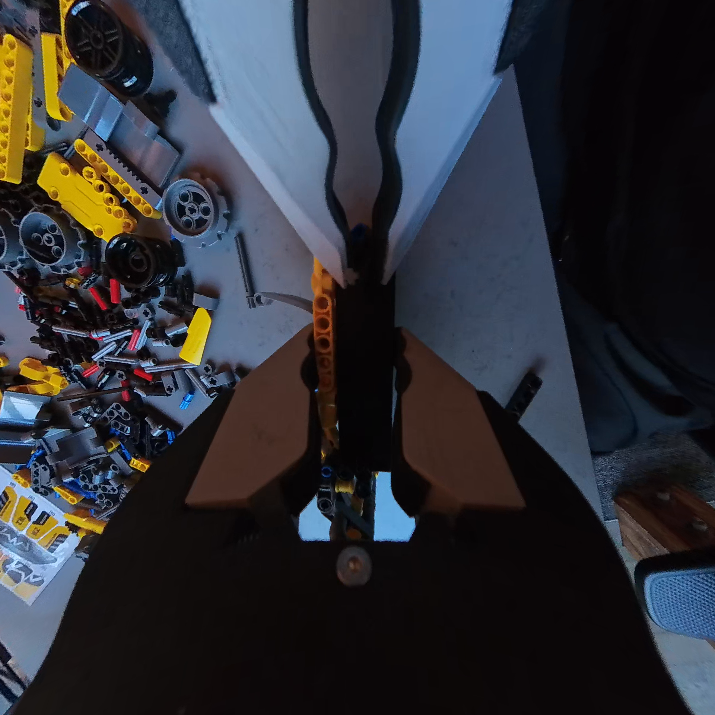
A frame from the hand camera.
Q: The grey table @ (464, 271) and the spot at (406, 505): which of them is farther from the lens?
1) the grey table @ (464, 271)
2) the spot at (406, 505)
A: 1
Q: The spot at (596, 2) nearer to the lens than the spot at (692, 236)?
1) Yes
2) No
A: 2
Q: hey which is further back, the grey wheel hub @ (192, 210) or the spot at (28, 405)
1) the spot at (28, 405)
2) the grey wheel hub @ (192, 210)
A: 1
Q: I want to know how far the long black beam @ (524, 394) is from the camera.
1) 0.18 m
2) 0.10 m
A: 1
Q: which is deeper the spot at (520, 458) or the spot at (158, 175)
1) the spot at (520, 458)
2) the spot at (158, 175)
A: 2
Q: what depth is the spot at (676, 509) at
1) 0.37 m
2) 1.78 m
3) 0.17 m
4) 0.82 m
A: 4
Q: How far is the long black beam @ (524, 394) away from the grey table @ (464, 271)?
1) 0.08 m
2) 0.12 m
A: 1
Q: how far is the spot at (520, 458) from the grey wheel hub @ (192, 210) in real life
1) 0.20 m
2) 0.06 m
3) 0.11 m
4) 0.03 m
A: 1
